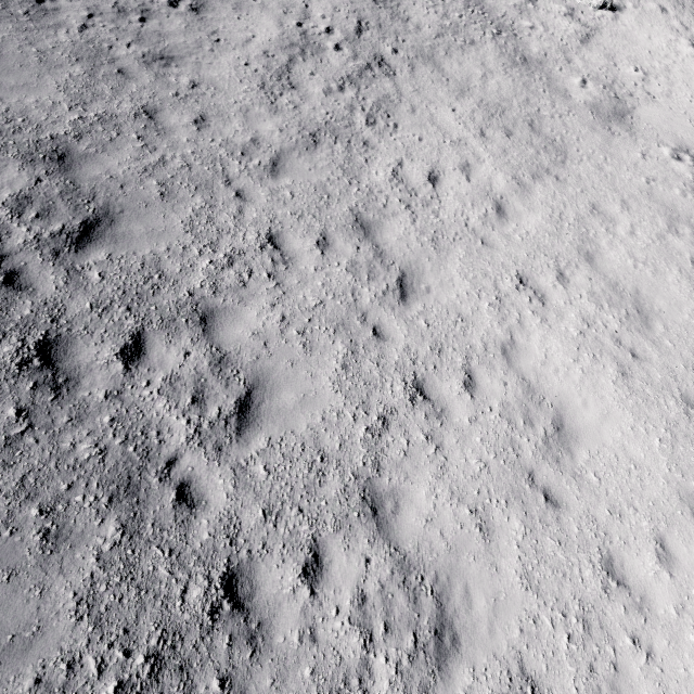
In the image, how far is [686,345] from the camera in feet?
26.2

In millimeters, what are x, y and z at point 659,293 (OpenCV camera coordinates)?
(7811, -1340, 8664)

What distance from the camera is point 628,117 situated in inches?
501

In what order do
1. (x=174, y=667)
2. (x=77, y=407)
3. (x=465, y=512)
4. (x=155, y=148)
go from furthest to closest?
1. (x=155, y=148)
2. (x=465, y=512)
3. (x=77, y=407)
4. (x=174, y=667)

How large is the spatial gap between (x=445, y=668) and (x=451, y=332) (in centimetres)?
528

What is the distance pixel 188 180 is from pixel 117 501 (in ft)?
19.7

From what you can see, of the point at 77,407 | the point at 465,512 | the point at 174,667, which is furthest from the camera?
the point at 465,512

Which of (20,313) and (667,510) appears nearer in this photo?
(20,313)

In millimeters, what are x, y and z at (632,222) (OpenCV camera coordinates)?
(8112, -3525, 9852)

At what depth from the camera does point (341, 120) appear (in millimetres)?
9531

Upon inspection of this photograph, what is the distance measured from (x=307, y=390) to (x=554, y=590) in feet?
16.0

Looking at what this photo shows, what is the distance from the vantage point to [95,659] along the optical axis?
3.70m

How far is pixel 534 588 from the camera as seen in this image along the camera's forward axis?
525 cm

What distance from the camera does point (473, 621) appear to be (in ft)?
16.0

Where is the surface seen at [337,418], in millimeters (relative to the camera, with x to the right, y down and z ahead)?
(-153, 1175, 5742)

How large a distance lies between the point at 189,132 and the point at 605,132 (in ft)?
44.0

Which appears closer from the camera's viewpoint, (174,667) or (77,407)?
(174,667)

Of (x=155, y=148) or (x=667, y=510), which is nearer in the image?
(x=667, y=510)

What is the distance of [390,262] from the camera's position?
762 cm

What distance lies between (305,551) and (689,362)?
29.9 ft

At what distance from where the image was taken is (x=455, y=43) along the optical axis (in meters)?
13.6

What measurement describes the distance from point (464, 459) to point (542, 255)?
5855 millimetres

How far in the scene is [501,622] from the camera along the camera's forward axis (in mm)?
4949
